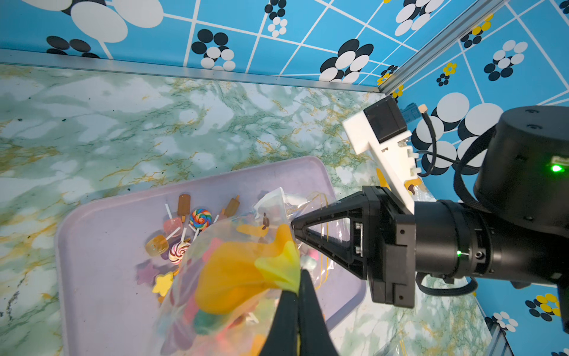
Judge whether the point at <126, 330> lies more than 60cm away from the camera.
nope

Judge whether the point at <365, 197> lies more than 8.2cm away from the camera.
yep

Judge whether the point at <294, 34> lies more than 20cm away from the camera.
yep

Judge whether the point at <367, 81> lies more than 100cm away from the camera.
nope

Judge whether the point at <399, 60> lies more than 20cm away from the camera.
yep

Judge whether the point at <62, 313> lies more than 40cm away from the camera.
nope

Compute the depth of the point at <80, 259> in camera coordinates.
23cm

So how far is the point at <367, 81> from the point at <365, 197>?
58cm

